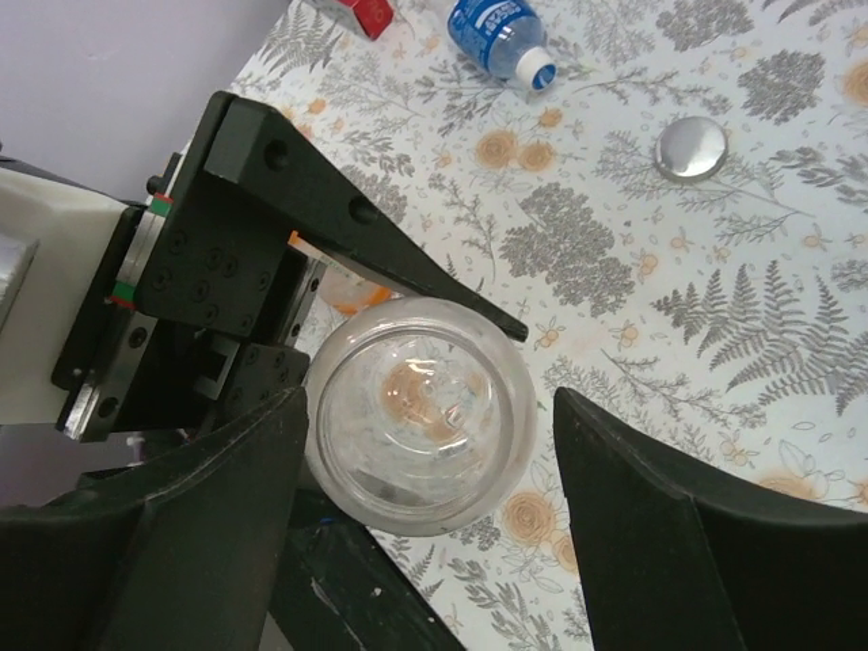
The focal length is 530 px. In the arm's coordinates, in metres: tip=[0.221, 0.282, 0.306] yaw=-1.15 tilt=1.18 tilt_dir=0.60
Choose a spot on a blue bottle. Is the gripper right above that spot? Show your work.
Blue bottle: at (498, 33)
Spot straight below the gripper: (444, 404)
Offset right in the picture ≈ -0.038 m, ignoring height (the point only appears right of the landing spot because of the viewpoint)
Offset up in the picture ≈ 0.349 m
Picture right, in the arm's axes = (cos(yaw), sin(yaw)) = (cos(-1.15), sin(-1.15)) = (0.408, -0.913)
Picture up, in the arm's axes = (-sin(yaw), cos(yaw)) = (0.913, 0.408)
Move = offset right × picture right + offset up × picture up = -0.038 × (0.408, -0.913) + 0.349 × (0.913, 0.408) = (0.303, 0.177) m
New position = tip + move = (0.221, 0.282) + (0.303, 0.177) = (0.524, 0.459) m
Length of the move = √(0.303² + 0.177²) = 0.351 m
Lined up (within 0.02 m)? 0.351 ≥ 0.02, so no
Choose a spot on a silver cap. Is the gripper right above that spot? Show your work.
Silver cap: at (692, 145)
Spot straight below the gripper: (444, 404)
Offset right in the picture ≈ 0.101 m
Offset up in the picture ≈ 0.233 m
Picture right, in the arm's axes = (cos(yaw), sin(yaw)) = (cos(-1.15), sin(-1.15)) = (0.408, -0.913)
Picture up, in the arm's axes = (-sin(yaw), cos(yaw)) = (0.913, 0.408)
Move = offset right × picture right + offset up × picture up = 0.101 × (0.408, -0.913) + 0.233 × (0.913, 0.408) = (0.254, 0.003) m
New position = tip + move = (0.221, 0.282) + (0.254, 0.003) = (0.475, 0.285) m
Length of the move = √(0.254² + 0.003²) = 0.254 m
Lined up (within 0.02 m)? 0.254 ≥ 0.02, so no
